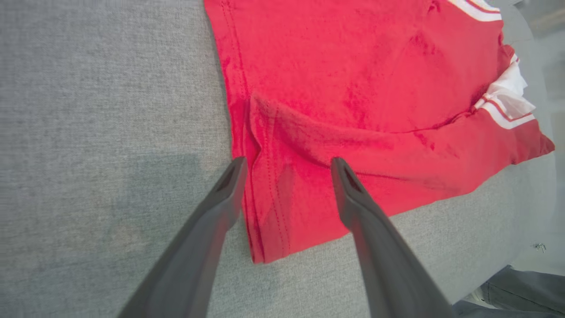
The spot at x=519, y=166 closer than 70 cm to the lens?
Yes
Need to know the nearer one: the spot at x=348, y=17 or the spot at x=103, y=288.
The spot at x=103, y=288
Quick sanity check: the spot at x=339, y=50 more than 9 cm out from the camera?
Yes
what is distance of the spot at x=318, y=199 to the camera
16.5 cm
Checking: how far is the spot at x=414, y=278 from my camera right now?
5.4 cm
